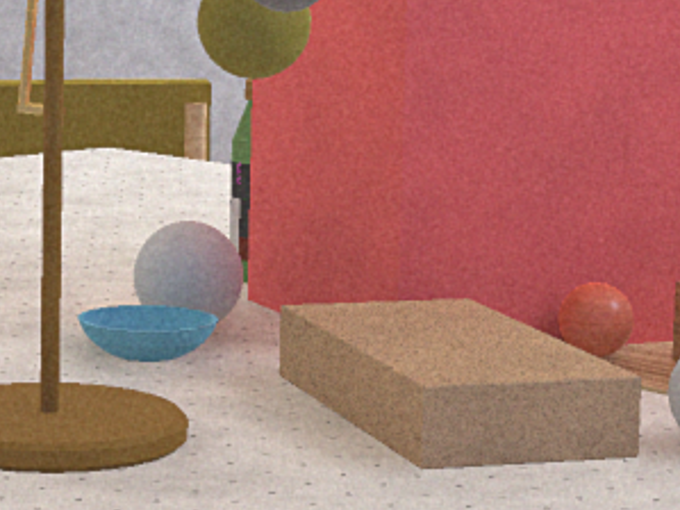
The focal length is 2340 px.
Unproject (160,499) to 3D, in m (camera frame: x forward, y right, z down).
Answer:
(1.040, -0.080, 0.108)

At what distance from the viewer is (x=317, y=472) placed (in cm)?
109.7

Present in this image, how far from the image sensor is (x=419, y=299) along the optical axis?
4.393 feet

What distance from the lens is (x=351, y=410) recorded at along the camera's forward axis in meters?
1.194

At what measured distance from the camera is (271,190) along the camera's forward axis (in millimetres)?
1473

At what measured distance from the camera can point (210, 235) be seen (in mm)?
1396

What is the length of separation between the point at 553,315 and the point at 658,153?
115 millimetres

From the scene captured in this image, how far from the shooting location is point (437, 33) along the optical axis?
131.7cm

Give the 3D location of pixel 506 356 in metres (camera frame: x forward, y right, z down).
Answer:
(1.177, 0.082, 0.050)

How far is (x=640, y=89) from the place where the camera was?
4.544ft

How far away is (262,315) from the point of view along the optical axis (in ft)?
4.842

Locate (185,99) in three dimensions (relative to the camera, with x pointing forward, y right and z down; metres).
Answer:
(2.936, -0.194, -0.196)

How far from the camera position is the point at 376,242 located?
1.352 meters
